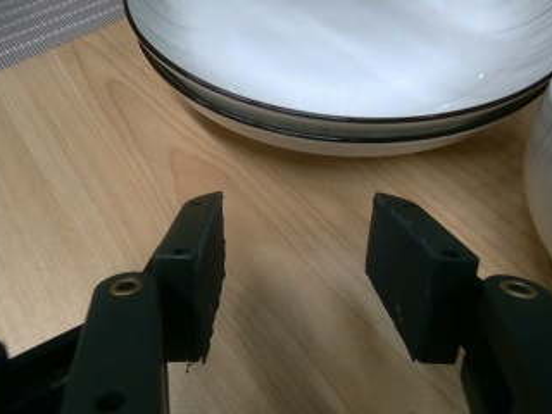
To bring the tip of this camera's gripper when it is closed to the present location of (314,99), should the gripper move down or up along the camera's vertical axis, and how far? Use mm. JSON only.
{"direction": "up", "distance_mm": 50}

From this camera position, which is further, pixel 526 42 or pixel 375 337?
pixel 526 42

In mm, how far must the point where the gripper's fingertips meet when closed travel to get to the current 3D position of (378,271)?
30

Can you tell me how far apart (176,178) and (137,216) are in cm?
2.1

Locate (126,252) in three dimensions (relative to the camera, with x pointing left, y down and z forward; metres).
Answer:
(0.051, 0.016, 0.127)

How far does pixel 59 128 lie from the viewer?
159mm

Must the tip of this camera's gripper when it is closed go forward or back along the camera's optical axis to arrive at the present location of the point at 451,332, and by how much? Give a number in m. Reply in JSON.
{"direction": "back", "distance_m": 0.039}

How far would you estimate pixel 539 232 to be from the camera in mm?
106

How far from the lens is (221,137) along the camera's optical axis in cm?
15.6

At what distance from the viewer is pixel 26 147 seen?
15.3 cm

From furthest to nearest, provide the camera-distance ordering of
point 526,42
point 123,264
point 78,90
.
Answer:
point 78,90, point 526,42, point 123,264

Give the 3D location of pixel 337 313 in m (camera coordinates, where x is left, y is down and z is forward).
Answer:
(-0.019, 0.033, 0.116)

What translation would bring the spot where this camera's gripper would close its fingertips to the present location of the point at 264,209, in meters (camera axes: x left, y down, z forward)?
(0.008, -0.005, 0.024)

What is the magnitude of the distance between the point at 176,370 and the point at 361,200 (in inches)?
3.30

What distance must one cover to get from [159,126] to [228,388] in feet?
0.355

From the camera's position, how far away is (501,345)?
0.191 ft

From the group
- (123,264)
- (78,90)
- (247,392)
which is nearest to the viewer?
(247,392)

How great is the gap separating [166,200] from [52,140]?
63 mm

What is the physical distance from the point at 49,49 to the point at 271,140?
15.0cm

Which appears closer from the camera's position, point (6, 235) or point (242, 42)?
point (6, 235)

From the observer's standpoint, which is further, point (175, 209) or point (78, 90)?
point (78, 90)

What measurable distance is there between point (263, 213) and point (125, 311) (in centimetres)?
8.0

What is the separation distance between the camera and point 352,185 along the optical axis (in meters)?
0.142

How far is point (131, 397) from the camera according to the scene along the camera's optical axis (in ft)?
0.150

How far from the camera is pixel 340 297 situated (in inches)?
4.67

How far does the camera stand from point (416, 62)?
162mm

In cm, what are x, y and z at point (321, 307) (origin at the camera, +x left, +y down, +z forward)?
(-1.4, 3.1, 11.7)
